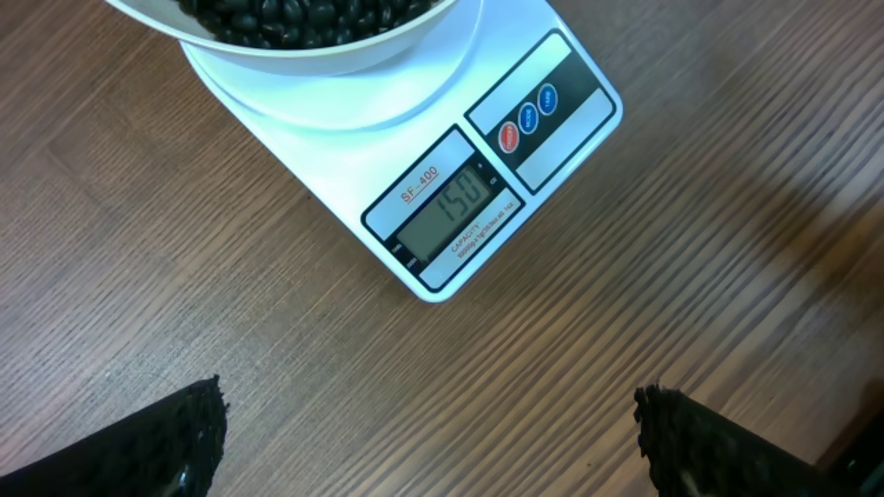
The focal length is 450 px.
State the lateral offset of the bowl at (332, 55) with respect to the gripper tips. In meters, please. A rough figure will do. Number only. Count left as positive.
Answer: +0.03
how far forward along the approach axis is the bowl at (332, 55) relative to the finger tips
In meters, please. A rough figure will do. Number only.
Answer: 0.08
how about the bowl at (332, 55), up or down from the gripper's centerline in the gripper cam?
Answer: up
